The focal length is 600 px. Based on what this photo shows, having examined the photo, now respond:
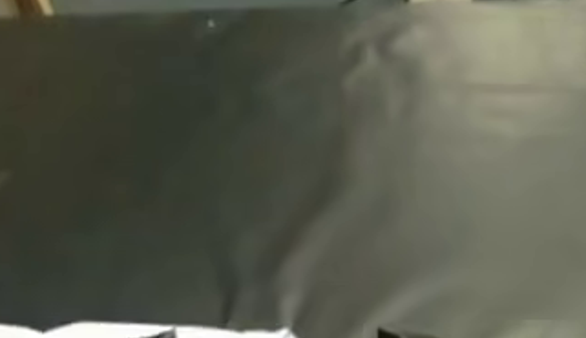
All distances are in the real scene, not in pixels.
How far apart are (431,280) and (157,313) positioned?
121 millimetres

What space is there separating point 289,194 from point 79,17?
336mm

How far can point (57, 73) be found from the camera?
45.9cm

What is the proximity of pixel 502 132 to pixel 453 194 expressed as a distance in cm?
5.9

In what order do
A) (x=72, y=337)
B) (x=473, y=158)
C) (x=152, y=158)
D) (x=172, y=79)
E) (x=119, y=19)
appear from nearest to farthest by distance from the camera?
(x=72, y=337) → (x=473, y=158) → (x=152, y=158) → (x=172, y=79) → (x=119, y=19)

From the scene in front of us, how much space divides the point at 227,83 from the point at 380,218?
0.171 metres

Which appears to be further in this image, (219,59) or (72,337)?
(219,59)

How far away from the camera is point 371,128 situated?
355mm

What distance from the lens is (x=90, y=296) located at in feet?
0.893

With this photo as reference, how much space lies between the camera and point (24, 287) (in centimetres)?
28.2

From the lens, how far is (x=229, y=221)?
0.998 ft

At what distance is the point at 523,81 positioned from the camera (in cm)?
37.4

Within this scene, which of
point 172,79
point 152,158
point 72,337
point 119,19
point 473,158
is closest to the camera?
point 72,337

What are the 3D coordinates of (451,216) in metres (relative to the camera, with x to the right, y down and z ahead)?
(0.075, 0.023, 0.290)

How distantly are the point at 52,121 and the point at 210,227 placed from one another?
171 millimetres

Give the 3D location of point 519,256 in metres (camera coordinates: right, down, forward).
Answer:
(0.098, 0.038, 0.266)

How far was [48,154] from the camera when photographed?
372mm

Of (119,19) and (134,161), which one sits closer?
(134,161)

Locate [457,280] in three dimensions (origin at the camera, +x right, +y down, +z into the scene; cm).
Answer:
(6.9, 4.8, 25.9)

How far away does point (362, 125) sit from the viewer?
357 millimetres

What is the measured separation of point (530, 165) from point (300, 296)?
5.53 inches

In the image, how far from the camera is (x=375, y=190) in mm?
310

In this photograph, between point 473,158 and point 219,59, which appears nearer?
point 473,158
